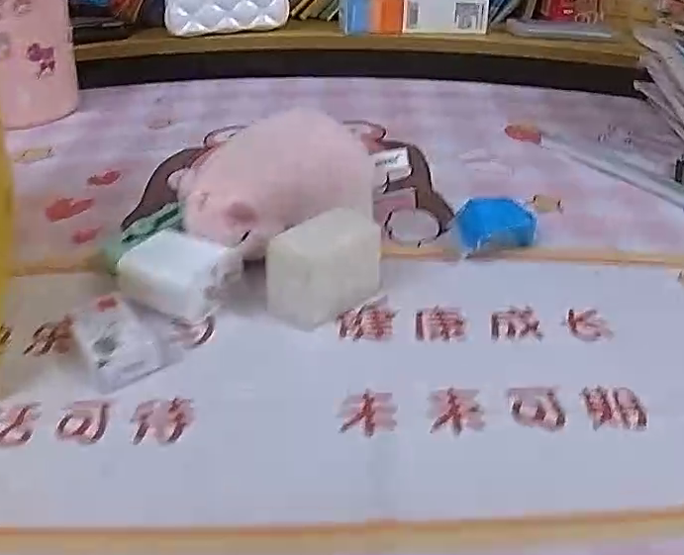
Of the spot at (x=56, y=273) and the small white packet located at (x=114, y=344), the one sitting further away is the spot at (x=56, y=273).
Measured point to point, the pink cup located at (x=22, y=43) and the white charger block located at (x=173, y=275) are 401mm apart.
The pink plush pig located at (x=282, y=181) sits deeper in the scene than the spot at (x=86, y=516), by 126mm.
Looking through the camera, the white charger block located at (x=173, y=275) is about 370mm away.
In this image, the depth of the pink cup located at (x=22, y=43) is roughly 623mm.
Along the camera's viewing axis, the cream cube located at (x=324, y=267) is 363mm out.
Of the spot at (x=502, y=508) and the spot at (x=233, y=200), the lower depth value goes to the spot at (x=502, y=508).
